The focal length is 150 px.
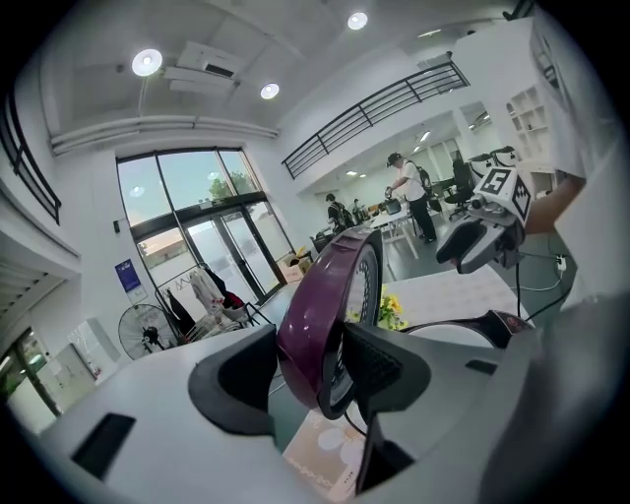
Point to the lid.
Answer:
(320, 316)

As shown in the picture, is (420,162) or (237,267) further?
(420,162)

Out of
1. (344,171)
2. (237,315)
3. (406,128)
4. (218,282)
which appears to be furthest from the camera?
(344,171)

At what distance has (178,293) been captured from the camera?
6.581ft

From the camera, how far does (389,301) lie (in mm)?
469

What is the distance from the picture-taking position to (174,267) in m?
2.13

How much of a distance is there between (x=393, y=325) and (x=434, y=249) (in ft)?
7.95

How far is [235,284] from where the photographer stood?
302.5 cm

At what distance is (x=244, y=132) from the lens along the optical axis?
3.71m

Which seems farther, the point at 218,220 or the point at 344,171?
the point at 344,171

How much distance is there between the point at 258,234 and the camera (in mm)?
3802

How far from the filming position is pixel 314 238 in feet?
14.38

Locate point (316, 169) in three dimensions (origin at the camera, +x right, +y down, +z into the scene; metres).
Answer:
(0.182, -2.729, 4.505)

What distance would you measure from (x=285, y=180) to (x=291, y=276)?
130.30 inches

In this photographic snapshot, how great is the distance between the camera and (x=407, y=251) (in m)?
2.50

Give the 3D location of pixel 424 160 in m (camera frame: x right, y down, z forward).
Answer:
(5.004, -4.049, 4.973)

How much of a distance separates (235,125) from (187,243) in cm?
355.9

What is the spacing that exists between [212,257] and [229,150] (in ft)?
11.08
